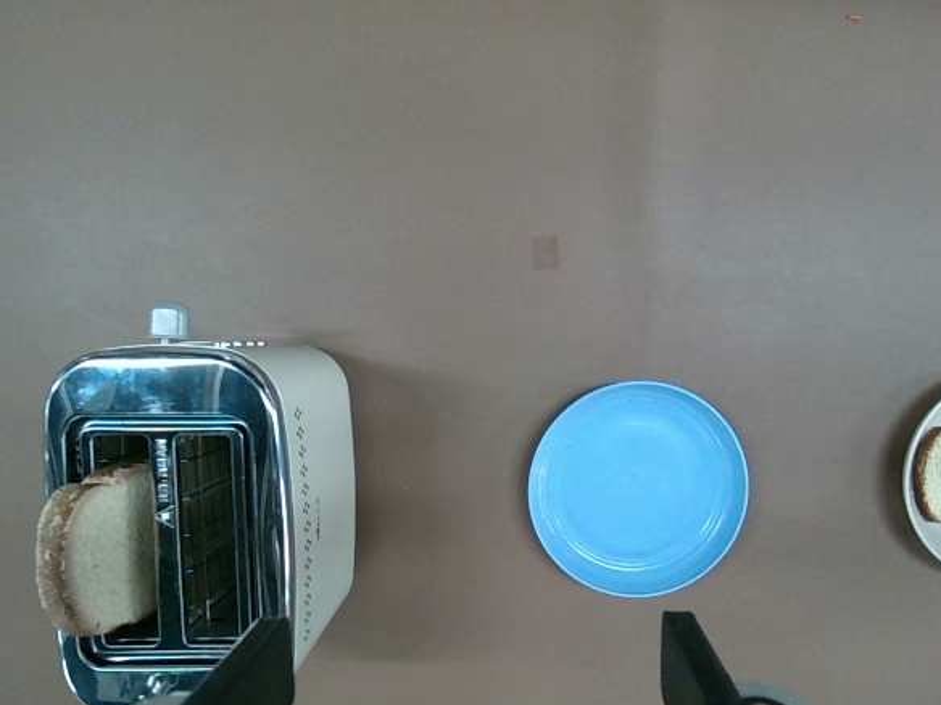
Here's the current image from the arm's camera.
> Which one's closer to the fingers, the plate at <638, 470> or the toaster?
the toaster
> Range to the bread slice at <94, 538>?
14.5 inches
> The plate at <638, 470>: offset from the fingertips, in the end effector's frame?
4.6 inches right, 1.8 inches down and 16.0 inches forward
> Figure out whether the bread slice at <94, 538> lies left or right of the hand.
left
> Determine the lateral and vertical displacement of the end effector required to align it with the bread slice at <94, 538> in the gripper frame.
9.6 inches left and 1.7 inches down
